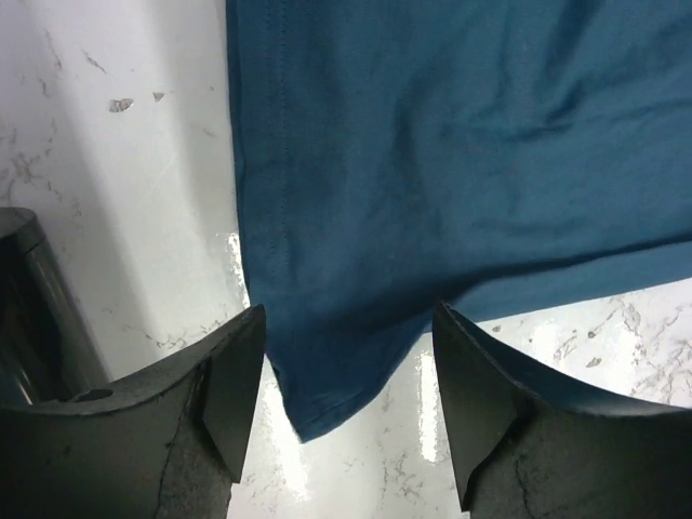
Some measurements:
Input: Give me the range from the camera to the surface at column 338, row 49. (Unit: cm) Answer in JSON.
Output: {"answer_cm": 17.3}
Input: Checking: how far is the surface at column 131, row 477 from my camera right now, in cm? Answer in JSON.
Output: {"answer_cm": 6.1}
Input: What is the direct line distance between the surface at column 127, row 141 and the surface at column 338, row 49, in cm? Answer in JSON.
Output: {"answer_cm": 9.5}
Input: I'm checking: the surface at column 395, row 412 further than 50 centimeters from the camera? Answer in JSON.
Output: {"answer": false}
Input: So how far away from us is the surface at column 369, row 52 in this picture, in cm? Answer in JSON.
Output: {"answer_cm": 17.6}
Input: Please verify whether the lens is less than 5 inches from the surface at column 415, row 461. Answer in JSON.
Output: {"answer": false}
